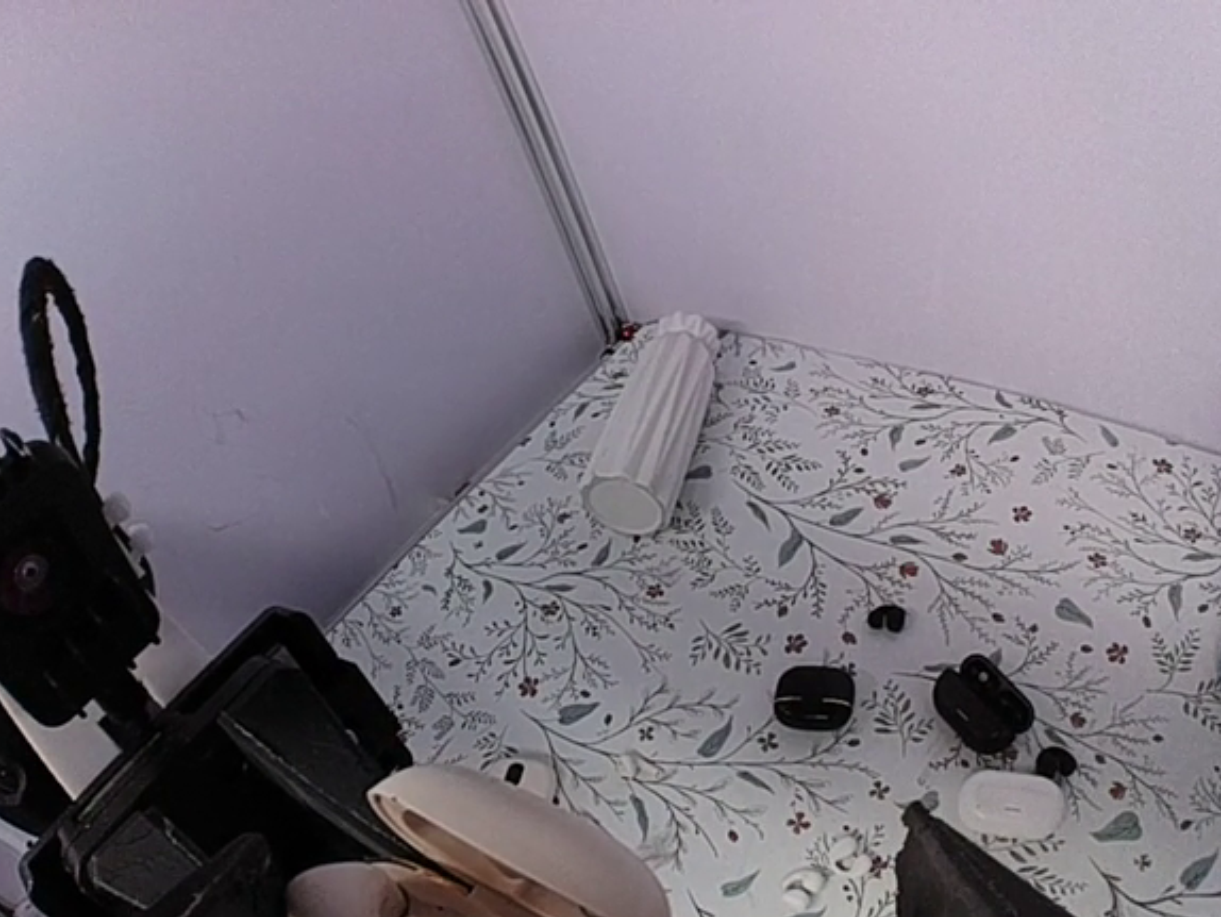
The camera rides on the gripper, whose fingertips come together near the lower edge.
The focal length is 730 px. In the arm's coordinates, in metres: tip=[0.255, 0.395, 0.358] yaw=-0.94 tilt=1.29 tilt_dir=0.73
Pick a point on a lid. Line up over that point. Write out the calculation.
Lid: pixel (509, 841)
Going straight down, the gripper lands at: (590, 878)
Gap right in the image ≈ -0.009 m
Gap up in the image ≈ 0.004 m
Image right, in the arm's axes = (cos(yaw), sin(yaw)) = (cos(-0.94), sin(-0.94)) = (0.590, -0.808)
Image up, in the arm's axes = (-sin(yaw), cos(yaw)) = (0.808, 0.590)
Move = gap right × image right + gap up × image up = -0.009 × (0.590, -0.808) + 0.004 × (0.808, 0.590) = (-0.002, 0.010) m
New position = tip + move = (0.255, 0.395) + (-0.002, 0.010) = (0.253, 0.405) m
Distance to move = √((-0.002)² + 0.010²) = 0.010 m
Lined up before moving (within 0.02 m)? 0.010 < 0.02, so yes
